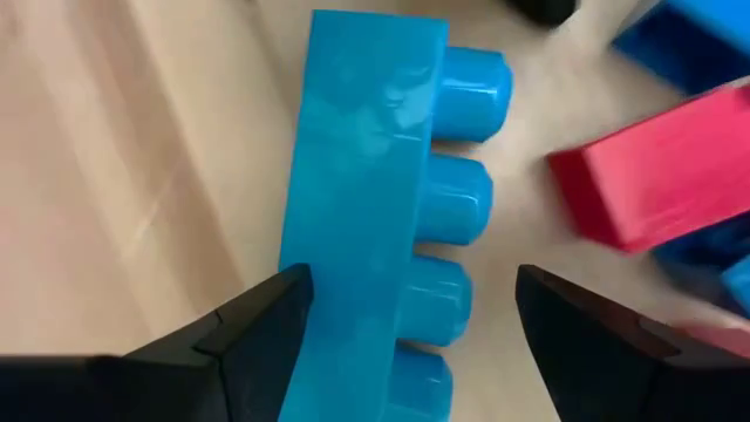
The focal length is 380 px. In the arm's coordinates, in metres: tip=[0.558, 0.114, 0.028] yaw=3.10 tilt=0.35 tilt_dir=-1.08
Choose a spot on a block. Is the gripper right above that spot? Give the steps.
Block: at (374, 201)
Going straight down, the gripper lands at: (413, 276)
Error right in the image ≈ -0.011 m
Error up in the image ≈ 0.022 m
Image right, in the arm's axes = (cos(yaw), sin(yaw)) = (cos(3.10), sin(3.10)) = (-0.999, 0.042)
Image up, in the arm's axes = (-sin(yaw), cos(yaw)) = (-0.042, -0.999)
Move = error right · image right + error up · image up = -0.011 · (-0.999, 0.042) + 0.022 · (-0.042, -0.999) = (0.010, -0.022) m
Target = tip + move = (0.558, 0.114) + (0.010, -0.022) = (0.568, 0.092) m
Distance to move = √(0.010² + (-0.022)²) = 0.024 m
Lined up (within 0.02 m)? 0.024 ≥ 0.02, so no
